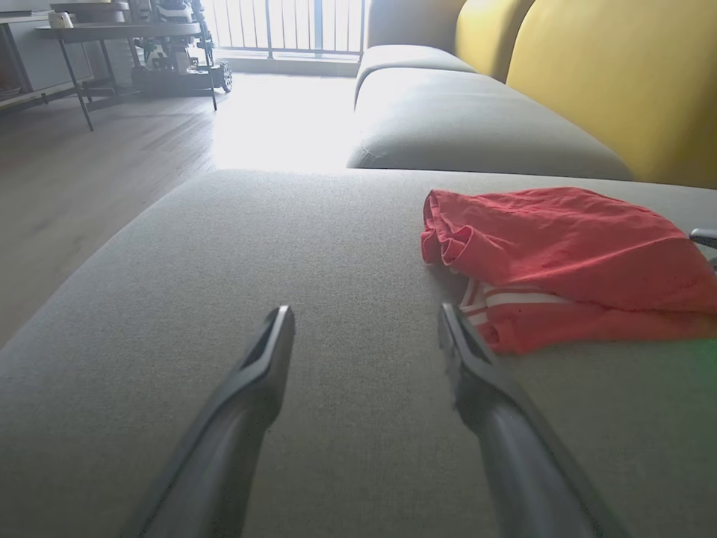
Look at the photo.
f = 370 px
**Question:** Tell me the distance from the viewpoint to the spot at x=122, y=503. In cm, please.
**Answer:** 18.3 centimetres, roughly.

**Question:** Tell me the distance from the viewpoint to the spot at x=34, y=200. In cm, please.
**Answer:** 122.8 centimetres, roughly.

**Question:** Tell me the distance from the viewpoint to the spot at x=238, y=188. In cm, please.
**Answer:** 45.9 centimetres, roughly.

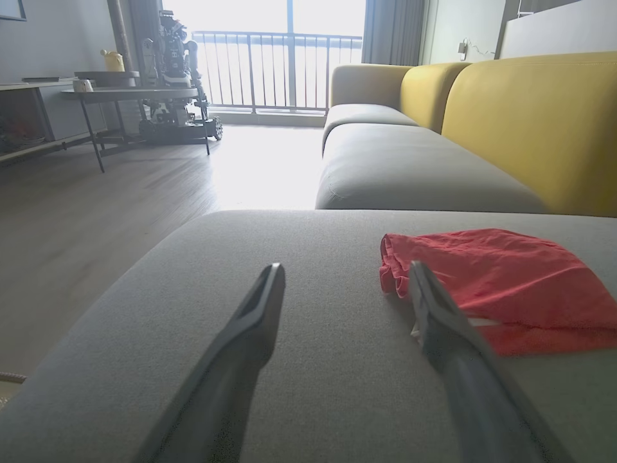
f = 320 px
**Question:** Tell me the distance from the viewpoint to the spot at x=276, y=58. In cm, please.
**Answer:** 339.7 centimetres, roughly.

**Question:** Tell me the distance from the viewpoint to the spot at x=166, y=133. In cm, please.
**Answer:** 268.4 centimetres, roughly.

**Question:** Tell me the distance from the viewpoint to the spot at x=290, y=362. In cm, please.
**Answer:** 26.9 centimetres, roughly.

